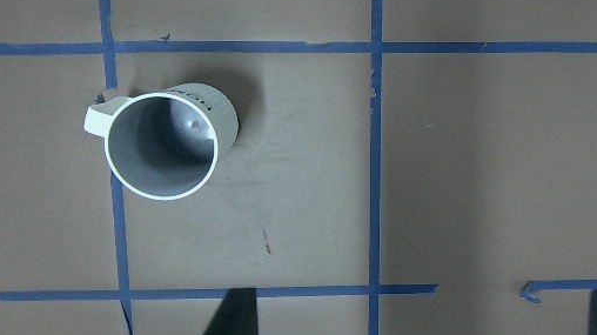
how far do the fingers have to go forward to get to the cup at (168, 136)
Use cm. 34.0 centimetres.
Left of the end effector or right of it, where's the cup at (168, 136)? Left.
